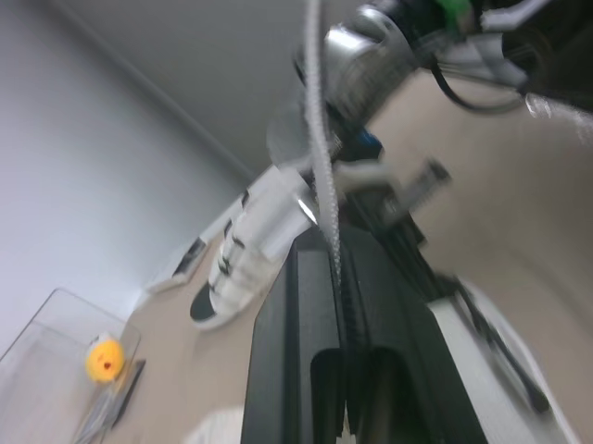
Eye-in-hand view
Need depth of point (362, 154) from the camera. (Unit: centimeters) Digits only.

25.3

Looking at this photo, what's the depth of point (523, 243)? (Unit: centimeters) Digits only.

22.3

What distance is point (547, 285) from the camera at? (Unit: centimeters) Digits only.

19.7

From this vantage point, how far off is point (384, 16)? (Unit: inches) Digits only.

9.7

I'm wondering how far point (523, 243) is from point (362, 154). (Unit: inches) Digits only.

4.5

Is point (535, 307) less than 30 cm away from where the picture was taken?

yes

